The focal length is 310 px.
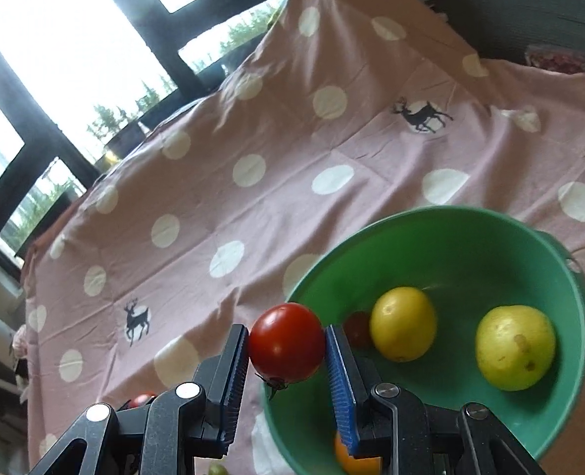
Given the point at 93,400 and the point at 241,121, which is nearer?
the point at 93,400

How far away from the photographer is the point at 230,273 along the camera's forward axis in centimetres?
42.7

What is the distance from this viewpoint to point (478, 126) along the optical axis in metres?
0.384

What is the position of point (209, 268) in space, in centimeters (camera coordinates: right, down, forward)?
(-13.1, 4.9, 46.5)

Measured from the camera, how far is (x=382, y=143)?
463mm

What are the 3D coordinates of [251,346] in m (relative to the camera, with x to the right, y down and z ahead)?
(-0.015, 0.041, 0.110)

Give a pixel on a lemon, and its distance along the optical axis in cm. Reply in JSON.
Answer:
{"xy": [403, 324], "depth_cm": 19.5}

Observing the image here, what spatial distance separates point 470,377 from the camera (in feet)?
0.582

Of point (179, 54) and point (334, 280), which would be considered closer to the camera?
point (334, 280)

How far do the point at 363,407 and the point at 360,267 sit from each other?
17.8cm

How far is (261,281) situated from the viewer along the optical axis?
0.335m

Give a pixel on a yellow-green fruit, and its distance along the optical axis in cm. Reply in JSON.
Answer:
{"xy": [515, 347], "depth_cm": 13.1}

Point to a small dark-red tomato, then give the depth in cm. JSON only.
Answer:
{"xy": [357, 329], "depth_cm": 23.4}

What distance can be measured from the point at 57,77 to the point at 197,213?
107.6 cm

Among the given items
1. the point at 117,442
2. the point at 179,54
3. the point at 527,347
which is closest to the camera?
the point at 117,442

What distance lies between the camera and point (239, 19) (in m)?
1.101

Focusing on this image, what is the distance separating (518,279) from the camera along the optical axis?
0.174 meters

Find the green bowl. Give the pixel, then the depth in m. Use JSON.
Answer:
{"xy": [462, 233], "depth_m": 0.203}

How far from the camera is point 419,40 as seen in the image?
44.3 centimetres

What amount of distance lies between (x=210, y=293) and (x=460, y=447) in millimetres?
394

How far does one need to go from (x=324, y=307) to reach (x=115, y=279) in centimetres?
48.6

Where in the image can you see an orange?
(358, 463)
